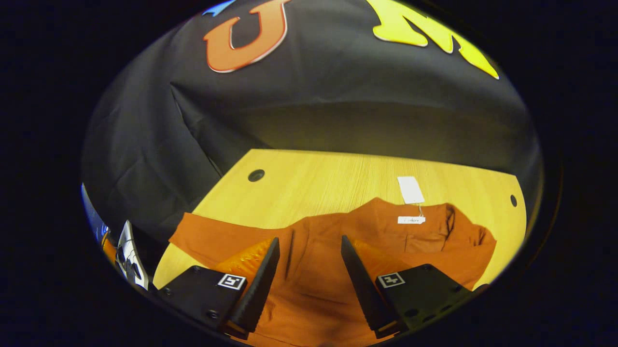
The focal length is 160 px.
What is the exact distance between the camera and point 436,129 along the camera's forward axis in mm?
266

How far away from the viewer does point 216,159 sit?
0.631 meters

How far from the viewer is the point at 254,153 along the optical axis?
57.6 cm

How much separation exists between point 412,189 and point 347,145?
22.2cm

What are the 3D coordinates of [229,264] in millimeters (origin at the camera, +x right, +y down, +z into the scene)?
(-62, 75, 89)

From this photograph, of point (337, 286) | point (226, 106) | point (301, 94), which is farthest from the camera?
point (226, 106)

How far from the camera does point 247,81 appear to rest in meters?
0.304

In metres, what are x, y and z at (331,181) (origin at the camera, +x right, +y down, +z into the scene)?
(0.054, 0.011, 0.382)

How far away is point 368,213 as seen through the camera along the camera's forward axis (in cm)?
27.0

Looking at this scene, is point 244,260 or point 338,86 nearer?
point 244,260

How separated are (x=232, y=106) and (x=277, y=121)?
0.157 m

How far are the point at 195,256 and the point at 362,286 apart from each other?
1.340 feet

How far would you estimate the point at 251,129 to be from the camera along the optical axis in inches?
18.26

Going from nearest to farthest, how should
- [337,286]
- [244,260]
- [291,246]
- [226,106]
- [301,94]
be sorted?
[244,260]
[337,286]
[291,246]
[301,94]
[226,106]

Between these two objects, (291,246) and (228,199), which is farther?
(228,199)

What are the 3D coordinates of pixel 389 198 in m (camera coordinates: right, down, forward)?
(0.174, 0.052, 0.305)

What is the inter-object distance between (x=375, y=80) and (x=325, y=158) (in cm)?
28.3

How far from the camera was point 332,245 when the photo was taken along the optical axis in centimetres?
24.6

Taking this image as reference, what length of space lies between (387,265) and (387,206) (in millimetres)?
218

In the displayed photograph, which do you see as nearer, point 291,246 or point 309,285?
point 309,285

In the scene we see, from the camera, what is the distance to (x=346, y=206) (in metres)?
0.315

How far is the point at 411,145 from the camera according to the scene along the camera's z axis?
0.337m

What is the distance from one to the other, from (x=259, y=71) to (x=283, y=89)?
87mm
